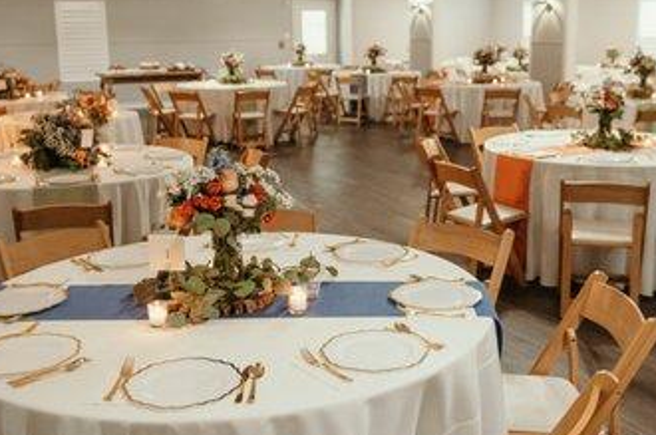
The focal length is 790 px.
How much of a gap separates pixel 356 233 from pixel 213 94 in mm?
4484

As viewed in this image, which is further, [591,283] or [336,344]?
[591,283]

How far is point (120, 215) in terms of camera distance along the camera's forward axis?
434cm

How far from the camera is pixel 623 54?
15.7m

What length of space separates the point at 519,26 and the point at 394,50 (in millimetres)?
3028

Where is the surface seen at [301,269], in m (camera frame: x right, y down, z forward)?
(-0.08, 0.16, 2.41)

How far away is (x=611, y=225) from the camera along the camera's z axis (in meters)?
4.39

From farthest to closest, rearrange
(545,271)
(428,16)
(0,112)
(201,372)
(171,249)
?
(428,16), (0,112), (545,271), (171,249), (201,372)

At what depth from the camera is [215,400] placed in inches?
69.5

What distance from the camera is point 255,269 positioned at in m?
2.36

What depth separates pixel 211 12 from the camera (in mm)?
16522

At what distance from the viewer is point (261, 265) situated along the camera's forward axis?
7.98 ft

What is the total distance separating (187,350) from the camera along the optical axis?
6.72ft

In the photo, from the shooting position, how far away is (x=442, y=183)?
4.82 m

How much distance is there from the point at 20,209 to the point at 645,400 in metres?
2.96

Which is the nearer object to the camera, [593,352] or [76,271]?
[76,271]

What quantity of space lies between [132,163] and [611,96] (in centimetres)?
301

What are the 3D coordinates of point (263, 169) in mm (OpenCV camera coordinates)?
(-193, -144, 2375)

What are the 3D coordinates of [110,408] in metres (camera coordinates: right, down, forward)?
(-0.47, 0.41, 1.75)

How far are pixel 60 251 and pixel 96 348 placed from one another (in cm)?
105

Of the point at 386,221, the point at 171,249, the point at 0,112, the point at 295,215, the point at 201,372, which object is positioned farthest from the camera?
the point at 0,112

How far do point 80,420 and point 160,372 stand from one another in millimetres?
226

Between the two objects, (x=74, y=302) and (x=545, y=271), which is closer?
(x=74, y=302)
